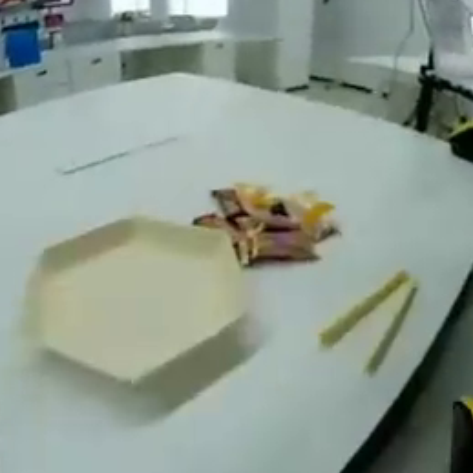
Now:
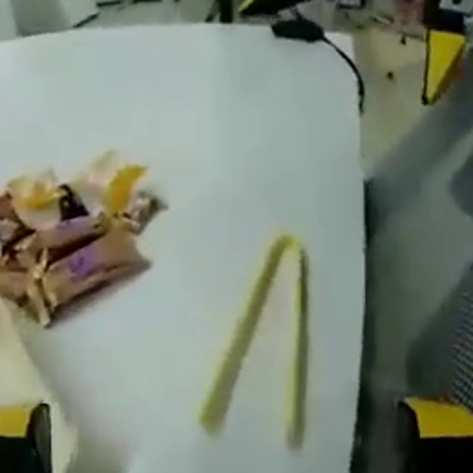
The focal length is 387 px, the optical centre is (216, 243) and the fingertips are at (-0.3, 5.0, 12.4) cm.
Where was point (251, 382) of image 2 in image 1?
[358, 333]
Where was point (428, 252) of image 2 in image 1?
out of view
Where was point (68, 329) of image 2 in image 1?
[257, 272]
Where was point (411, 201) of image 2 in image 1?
out of view
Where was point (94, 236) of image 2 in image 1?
[292, 230]
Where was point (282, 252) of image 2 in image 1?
[403, 282]
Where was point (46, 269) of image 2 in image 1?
[259, 234]
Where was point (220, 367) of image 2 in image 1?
[343, 317]
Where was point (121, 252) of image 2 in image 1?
[305, 246]
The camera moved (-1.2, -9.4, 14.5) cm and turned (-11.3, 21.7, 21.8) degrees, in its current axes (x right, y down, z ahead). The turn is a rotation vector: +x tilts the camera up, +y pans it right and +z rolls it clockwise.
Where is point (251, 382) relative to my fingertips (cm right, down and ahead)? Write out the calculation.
Same point in image 1: (358, 333)
Lens distortion: large, but it mostly cancels out here
Without the rotation = (358, 333) rotated by (11.3, -21.7, -21.8) degrees = (215, 225)
Parallax in y = 225 − 382 = -157 px
Pixels from centre = 225 − 243 = -18 px
Depth = (focal length × move down − pixels from centre × move ahead) ÷ parallax = (387 × (-9.4) − (-18) × 14.5) ÷ (-157) = (-3637.8 − (-261)) ÷ (-157) = -3376.8 ÷ (-157) = 21.5 cm
Right of the camera ≈ 2.0 cm
Down from the camera ≈ 8.1 cm
From the fingertips = (right, down, depth) − fingertips = (2.0, 8.1, 21.5) − (-0.3, 5.0, 12.4) = (2.3, 3.1, 9.1) cm
Between the fingers? no
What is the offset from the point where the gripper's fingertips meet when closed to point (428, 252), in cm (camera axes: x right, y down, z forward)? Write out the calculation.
Same point in image 1: out of view, so can't triangulate
Depth by eye ≈ 26.2 cm
Right of the camera ≈ 16.0 cm
Down from the camera ≈ 0.7 cm
From the fingertips = (right, down, depth) − fingertips = (16.0, 0.7, 26.2) − (-0.3, 5.0, 12.4) = (16.3, -4.3, 13.8) cm
Between the fingers? no
